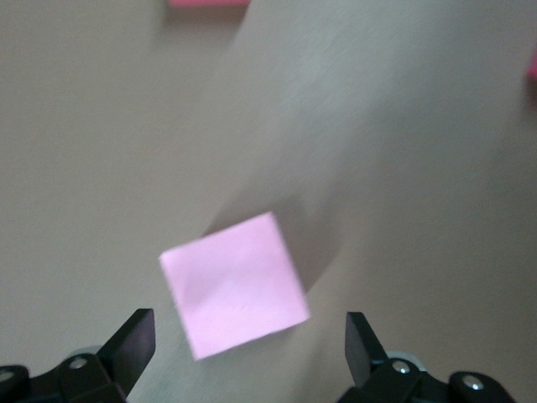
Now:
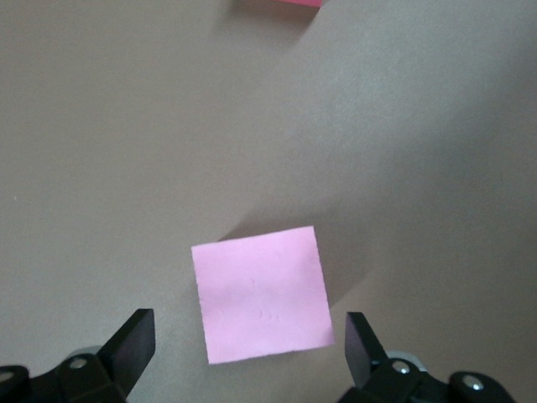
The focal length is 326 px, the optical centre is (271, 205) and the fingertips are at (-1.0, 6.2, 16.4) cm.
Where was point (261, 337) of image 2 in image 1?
[239, 325]
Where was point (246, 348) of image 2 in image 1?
[227, 338]
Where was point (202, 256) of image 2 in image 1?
[173, 260]
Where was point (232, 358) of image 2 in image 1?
[217, 350]
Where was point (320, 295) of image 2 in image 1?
[285, 277]
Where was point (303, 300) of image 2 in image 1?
[271, 285]
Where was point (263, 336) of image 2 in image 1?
[241, 324]
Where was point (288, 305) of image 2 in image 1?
[258, 292]
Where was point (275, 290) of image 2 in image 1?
[245, 280]
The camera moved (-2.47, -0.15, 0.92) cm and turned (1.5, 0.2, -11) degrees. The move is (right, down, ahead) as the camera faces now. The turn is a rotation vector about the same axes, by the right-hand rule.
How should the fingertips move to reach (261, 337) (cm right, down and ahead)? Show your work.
Same point in image 1: (239, 325)
Lens distortion: small
With the camera's turn undone = (239, 325) rotated by (-1.5, -0.2, 11) degrees = (214, 326)
Parallax in x = 214 - 261 = -47 px
Pixels from centre = 214 - 271 = -57 px
Depth = (focal length * move right - pixels from centre * move ahead) / parallax = (326 * (-2.47) - (-57) * 0.92) / (-47) = (-805.22 - (-52.44)) / (-47) = -752.78 / (-47) = 16.0 cm
Right of the camera = (x - centre x) * depth / focal length = (261 - 271) * 16.0 / 326 = -0.5 cm
Down from the camera = (y - centre y) * depth / focal length = (337 - 205) * 16.0 / 326 = 6.5 cm
From the fingertips = (right, down, depth) - fingertips = (-0.5, 6.5, 16.0) - (-1.0, 6.2, 16.4) = (0.5, 0.3, -0.4) cm
Would the fingertips close on that exact spot? yes
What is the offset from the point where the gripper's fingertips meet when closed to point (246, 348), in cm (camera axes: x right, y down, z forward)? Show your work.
Same point in image 1: (227, 338)
Lens distortion: small
With the camera's turn undone = (227, 338) rotated by (-1.5, -0.2, 11) degrees = (200, 337)
Parallax in x = 200 - 246 = -46 px
Pixels from centre = 200 - 271 = -71 px
Depth = (focal length * move right - pixels from centre * move ahead) / parallax = (326 * (-2.47) - (-71) * 0.92) / (-46) = (-805.22 - (-65.32)) / (-46) = -739.9 / (-46) = 16.1 cm
Right of the camera = (x - centre x) * depth / focal length = (246 - 271) * 16.1 / 326 = -1.2 cm
Down from the camera = (y - centre y) * depth / focal length = (348 - 205) * 16.1 / 326 = 7.1 cm
From the fingertips = (right, down, depth) - fingertips = (-1.2, 7.1, 16.1) - (-1.0, 6.2, 16.4) = (-0.2, 0.9, -0.3) cm
Would the fingertips close on that exact spot? yes
